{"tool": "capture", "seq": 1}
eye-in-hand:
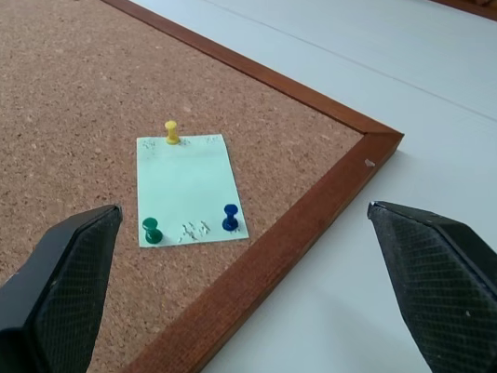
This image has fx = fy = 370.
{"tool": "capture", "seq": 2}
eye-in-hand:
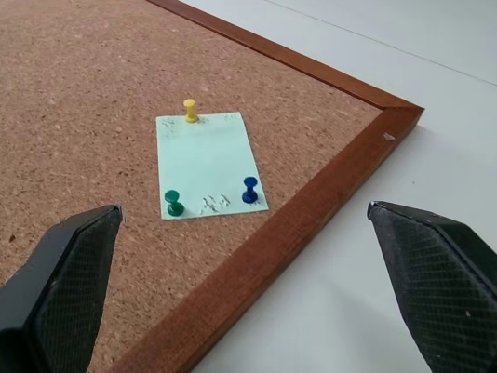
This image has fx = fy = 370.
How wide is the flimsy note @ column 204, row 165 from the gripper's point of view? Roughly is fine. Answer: 5 cm
